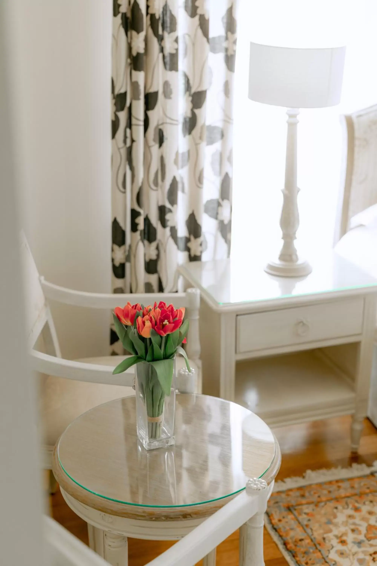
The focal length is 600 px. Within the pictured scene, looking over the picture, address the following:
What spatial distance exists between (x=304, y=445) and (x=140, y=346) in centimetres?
126

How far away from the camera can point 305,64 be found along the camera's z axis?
1.84m

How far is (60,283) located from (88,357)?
14.0 inches

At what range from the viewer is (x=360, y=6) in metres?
2.61

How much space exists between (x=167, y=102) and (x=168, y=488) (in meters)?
1.43

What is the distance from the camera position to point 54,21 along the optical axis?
215cm

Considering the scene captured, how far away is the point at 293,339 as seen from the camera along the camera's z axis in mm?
2008

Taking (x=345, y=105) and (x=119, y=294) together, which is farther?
(x=345, y=105)

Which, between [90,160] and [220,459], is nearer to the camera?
[220,459]

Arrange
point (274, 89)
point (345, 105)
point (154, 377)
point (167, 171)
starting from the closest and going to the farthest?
point (154, 377), point (274, 89), point (167, 171), point (345, 105)

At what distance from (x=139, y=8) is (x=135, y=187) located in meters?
0.60

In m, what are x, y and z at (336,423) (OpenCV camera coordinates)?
(0.60, 0.57, 2.45)

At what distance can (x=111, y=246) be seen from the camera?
2.41 m

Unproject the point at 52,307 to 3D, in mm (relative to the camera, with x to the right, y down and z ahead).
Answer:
(-554, 99, 2457)

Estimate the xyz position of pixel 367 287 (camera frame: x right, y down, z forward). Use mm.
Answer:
(610, 15, 2051)

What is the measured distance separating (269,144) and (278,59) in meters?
0.83

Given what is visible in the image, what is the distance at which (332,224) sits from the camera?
9.52 feet

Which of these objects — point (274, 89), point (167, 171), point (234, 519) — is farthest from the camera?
point (167, 171)

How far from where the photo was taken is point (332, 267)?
2.23 meters

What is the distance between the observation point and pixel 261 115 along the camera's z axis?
8.57 feet

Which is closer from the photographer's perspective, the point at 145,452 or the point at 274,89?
the point at 145,452

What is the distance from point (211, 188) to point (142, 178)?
1.01 ft

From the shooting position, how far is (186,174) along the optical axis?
233 cm
